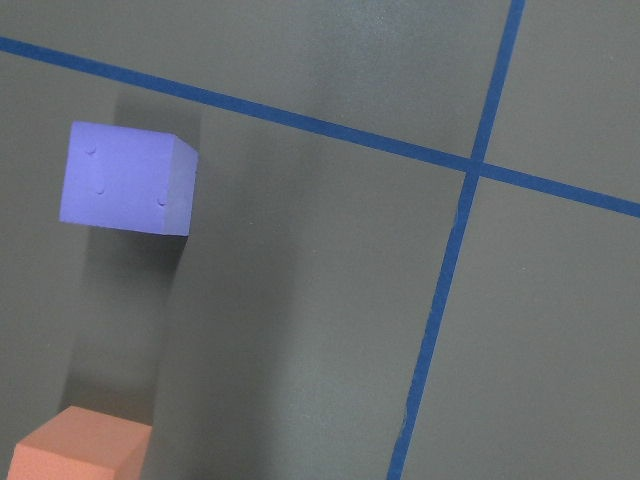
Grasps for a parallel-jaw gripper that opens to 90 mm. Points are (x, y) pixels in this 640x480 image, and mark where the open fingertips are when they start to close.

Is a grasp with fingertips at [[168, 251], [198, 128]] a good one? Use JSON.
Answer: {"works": true}

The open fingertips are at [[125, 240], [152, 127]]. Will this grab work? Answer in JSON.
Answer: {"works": true}

